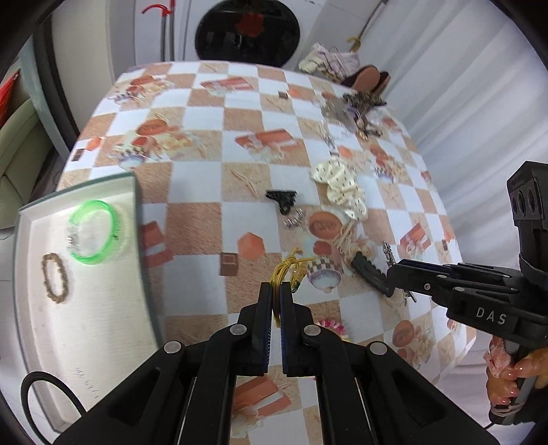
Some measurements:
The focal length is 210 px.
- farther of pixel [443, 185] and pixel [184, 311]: pixel [443, 185]
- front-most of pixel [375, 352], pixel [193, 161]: pixel [375, 352]
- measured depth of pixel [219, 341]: 7.1 cm
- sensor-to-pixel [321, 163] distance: 28.1 cm
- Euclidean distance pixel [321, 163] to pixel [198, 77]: 31.6 cm
